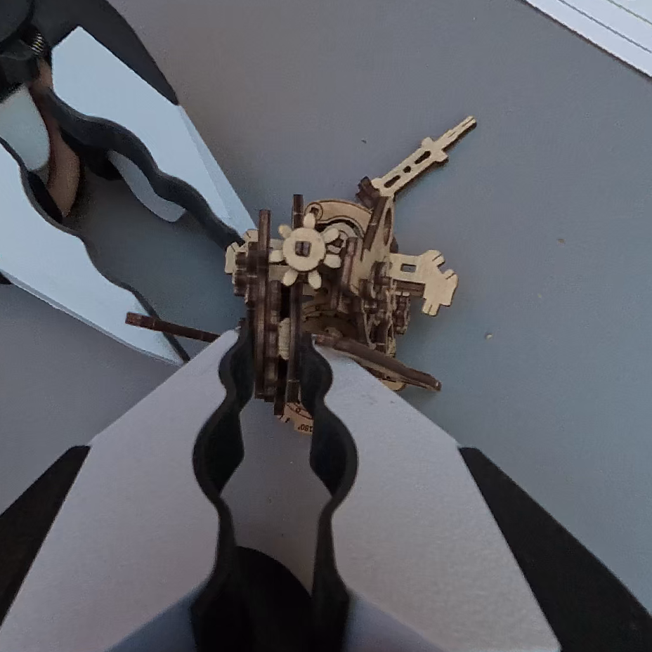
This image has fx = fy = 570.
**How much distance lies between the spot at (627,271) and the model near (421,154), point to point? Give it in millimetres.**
76 millimetres.

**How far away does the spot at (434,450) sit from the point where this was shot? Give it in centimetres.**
9.4 centimetres.

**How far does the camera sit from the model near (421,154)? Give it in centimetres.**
20.5 centimetres.

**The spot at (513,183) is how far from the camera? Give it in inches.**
7.7 inches.

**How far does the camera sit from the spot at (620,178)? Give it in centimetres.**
18.1 centimetres.

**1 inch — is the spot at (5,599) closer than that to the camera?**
No.

